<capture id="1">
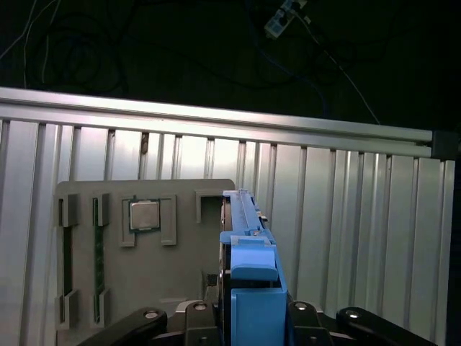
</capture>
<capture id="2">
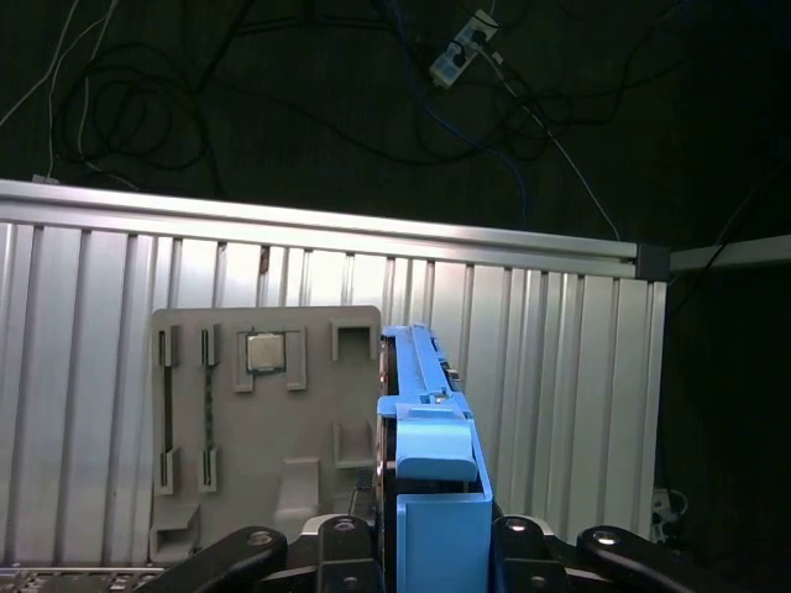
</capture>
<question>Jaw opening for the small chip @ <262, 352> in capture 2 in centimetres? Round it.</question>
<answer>3 cm or so.</answer>
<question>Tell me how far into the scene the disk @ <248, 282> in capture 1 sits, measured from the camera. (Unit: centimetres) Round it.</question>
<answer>It's about 11 cm away.</answer>
